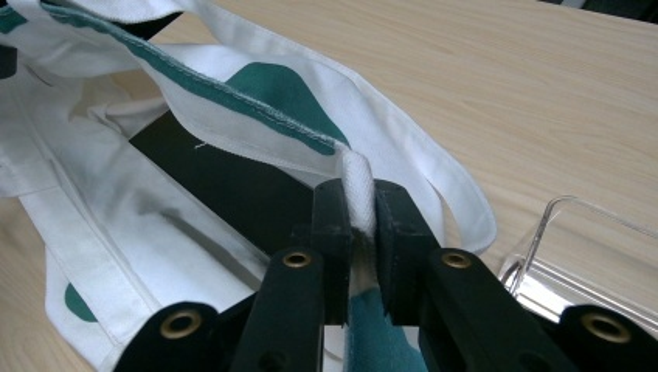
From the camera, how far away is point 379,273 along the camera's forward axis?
0.292 feet

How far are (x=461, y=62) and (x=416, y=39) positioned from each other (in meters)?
0.057

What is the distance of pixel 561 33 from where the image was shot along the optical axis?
0.330 m

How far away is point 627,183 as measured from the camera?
24.3 centimetres

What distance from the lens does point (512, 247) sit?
0.758 feet

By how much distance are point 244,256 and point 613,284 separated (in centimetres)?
24.4

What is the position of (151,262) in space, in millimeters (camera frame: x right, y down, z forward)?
(-132, 58, 251)

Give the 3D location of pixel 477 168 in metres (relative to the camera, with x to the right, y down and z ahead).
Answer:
(0.118, -0.014, 0.266)

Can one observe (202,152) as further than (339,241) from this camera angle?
Yes

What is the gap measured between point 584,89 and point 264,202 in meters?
0.290

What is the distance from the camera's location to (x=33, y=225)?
30.0 centimetres

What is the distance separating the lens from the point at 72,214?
0.911 ft

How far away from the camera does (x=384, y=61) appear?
345 millimetres

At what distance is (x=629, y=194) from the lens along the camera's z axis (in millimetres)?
239

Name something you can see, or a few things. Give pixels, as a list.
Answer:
- white strap (357,182)

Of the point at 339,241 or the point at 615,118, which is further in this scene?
the point at 615,118

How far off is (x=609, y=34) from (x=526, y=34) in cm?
7.1

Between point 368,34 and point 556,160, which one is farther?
point 368,34
